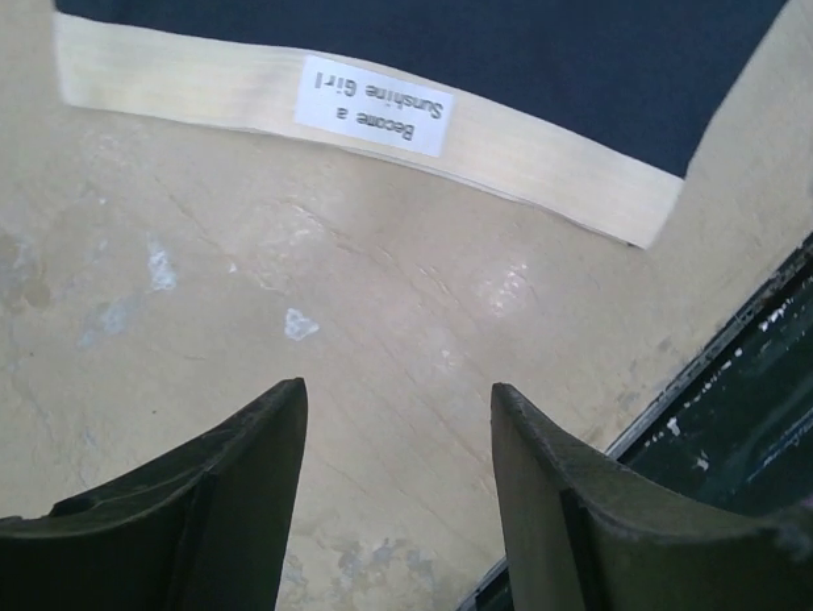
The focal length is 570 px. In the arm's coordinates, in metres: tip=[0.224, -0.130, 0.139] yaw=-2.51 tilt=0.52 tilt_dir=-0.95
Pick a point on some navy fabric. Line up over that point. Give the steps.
Navy fabric: pixel (605, 54)
Going straight down, the gripper lands at: (407, 261)
Gap right in the picture ~ 0.084 m
Gap up in the picture ~ 0.093 m
Picture right, in the arm's axes = (cos(yaw), sin(yaw)) = (cos(-2.51), sin(-2.51)) = (-0.807, -0.590)
Picture up, in the arm's axes = (-sin(yaw), cos(yaw)) = (0.590, -0.807)
Move = gap right * picture right + gap up * picture up = 0.084 * (-0.807, -0.590) + 0.093 * (0.590, -0.807) = (-0.013, -0.125) m
Goal = tip + move = (0.224, -0.130) + (-0.013, -0.125) = (0.211, -0.255) m
Distance to move = sqrt((-0.013)**2 + (-0.125)**2) = 0.126 m
Lined up already (within 0.02 m)? 0.126 >= 0.02, so no
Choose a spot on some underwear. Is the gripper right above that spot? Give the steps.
Underwear: pixel (536, 87)
Going straight down, the gripper lands at: (407, 261)
Gap right in the picture ~ 0.056 m
Gap up in the picture ~ 0.079 m
Picture right, in the arm's axes = (cos(yaw), sin(yaw)) = (cos(-2.51), sin(-2.51)) = (-0.807, -0.590)
Picture up, in the arm's axes = (-sin(yaw), cos(yaw)) = (0.590, -0.807)
Move = gap right * picture right + gap up * picture up = 0.056 * (-0.807, -0.590) + 0.079 * (0.590, -0.807) = (0.001, -0.097) m
Goal = tip + move = (0.224, -0.130) + (0.001, -0.097) = (0.225, -0.227) m
Distance to move = sqrt(0.001**2 + (-0.097)**2) = 0.097 m
Lined up (within 0.02 m)? 0.097 >= 0.02, so no
